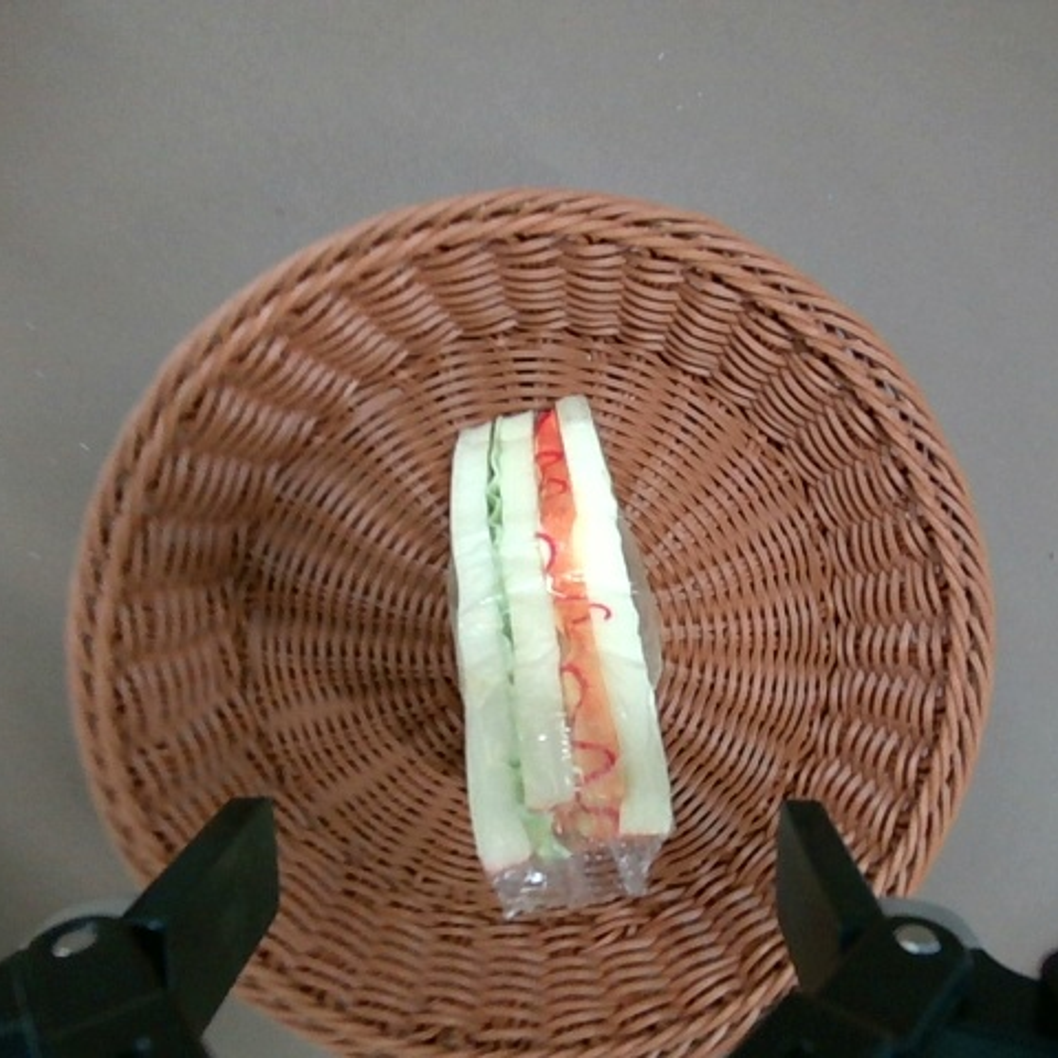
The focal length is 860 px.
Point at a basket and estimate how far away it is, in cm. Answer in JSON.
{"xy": [265, 640], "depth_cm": 30.8}
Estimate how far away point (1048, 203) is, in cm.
32.7
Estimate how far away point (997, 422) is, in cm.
33.3
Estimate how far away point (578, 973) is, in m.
0.305
